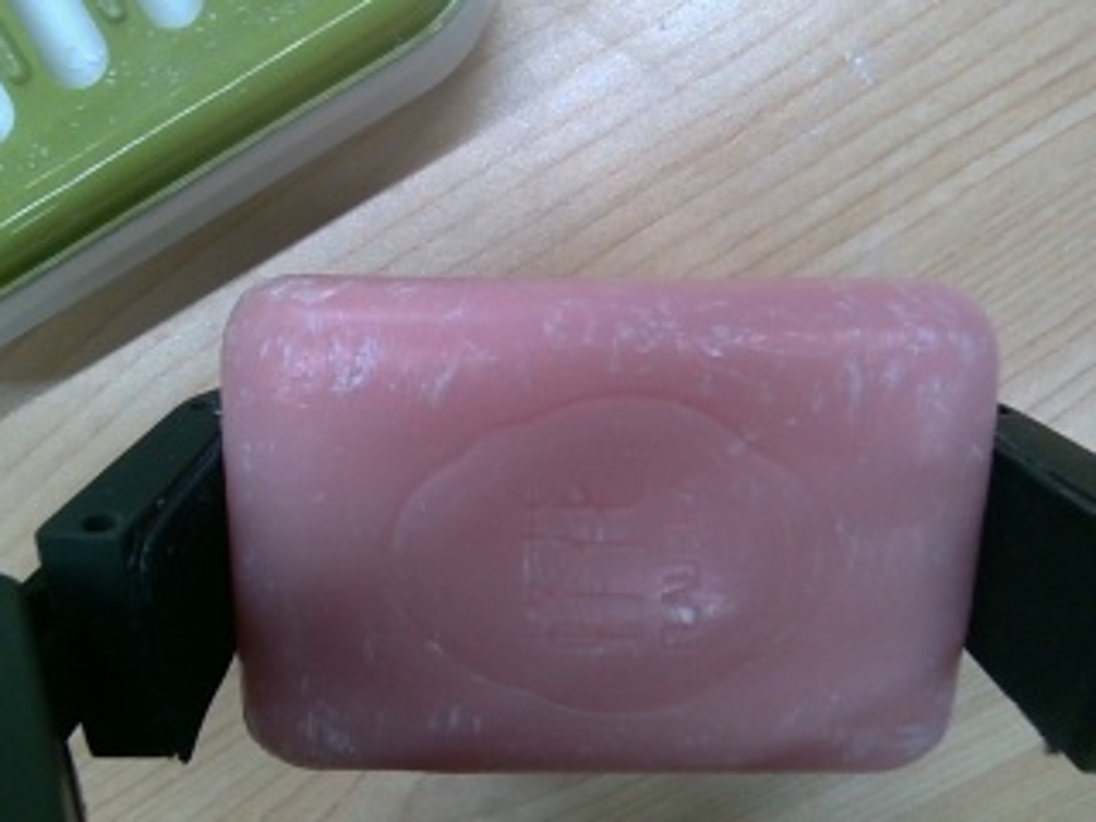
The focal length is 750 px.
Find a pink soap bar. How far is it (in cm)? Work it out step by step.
Position in the image: (611, 494)
Edges: (233, 523), (976, 527)
Span in the image = √((976 - 233)² + (527 - 523)²) = 743 px
True span ≈ 7.1 cm
Depth = focal length × true span / span in the image = 750 × 7.1 / 743 = 7.2 cm
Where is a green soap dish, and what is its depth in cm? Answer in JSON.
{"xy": [18, 135], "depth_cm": 11.5}
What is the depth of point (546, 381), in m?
0.065
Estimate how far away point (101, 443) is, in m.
0.131
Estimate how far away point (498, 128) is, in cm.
12.3
